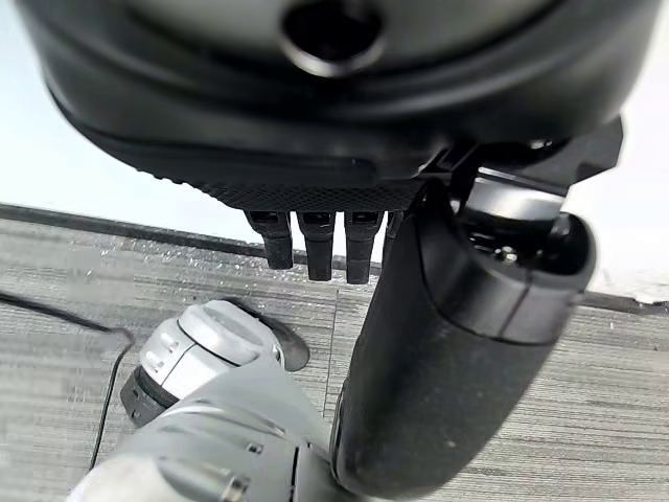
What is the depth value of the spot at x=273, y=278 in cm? 58.5
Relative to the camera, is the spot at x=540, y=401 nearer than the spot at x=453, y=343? nope
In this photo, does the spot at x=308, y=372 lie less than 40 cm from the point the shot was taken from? nope
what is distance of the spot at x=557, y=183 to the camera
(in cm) 5.6
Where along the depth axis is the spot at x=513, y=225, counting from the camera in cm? 6.1
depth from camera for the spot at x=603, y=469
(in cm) 61.0
